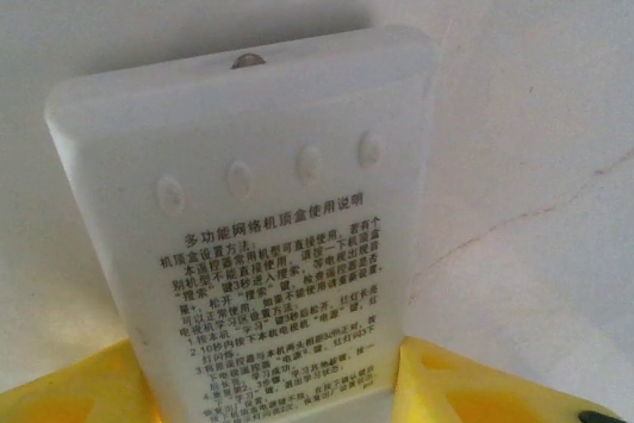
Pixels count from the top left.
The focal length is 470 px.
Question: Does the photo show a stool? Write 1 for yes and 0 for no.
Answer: 0

Question: Is there a remote control in this image? Write 1 for yes and 0 for no.
Answer: 1

